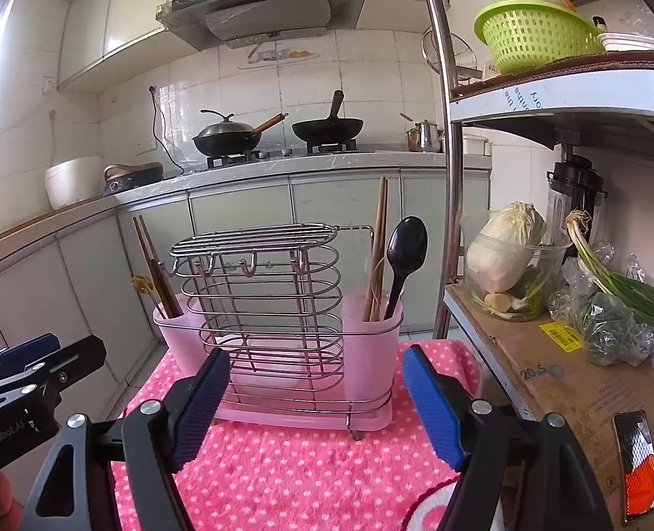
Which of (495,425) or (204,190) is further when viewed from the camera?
(204,190)

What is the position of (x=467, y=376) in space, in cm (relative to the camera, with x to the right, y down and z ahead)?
(22.9, 17.7, 39.5)

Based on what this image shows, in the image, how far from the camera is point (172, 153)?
1412mm

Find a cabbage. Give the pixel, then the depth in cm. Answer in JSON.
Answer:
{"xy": [504, 251], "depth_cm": 41.2}

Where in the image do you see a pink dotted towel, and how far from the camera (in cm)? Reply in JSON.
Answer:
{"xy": [296, 478], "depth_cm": 24.9}

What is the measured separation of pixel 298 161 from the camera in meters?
0.939

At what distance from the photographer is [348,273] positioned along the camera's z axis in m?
1.113

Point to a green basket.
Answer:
(532, 34)

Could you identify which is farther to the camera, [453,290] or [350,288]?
[350,288]

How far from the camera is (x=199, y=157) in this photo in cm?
143.6

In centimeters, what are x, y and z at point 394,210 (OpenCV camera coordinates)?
(24.9, -20.2, 101.9)

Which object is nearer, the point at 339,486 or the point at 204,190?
the point at 339,486

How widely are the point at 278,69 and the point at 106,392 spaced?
5.778 ft

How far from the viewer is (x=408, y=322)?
1.211 metres

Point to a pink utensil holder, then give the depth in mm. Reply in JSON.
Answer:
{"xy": [368, 356], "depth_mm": 255}

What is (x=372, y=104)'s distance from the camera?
1.363m

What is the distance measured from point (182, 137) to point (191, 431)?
1.731 meters

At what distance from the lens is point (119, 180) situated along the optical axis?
0.942 meters

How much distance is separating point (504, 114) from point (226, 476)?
0.590m

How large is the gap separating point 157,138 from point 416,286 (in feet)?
5.376

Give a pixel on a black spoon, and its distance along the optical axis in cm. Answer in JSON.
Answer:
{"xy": [403, 256], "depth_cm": 25.4}

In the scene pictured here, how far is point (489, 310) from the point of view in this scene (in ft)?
1.497
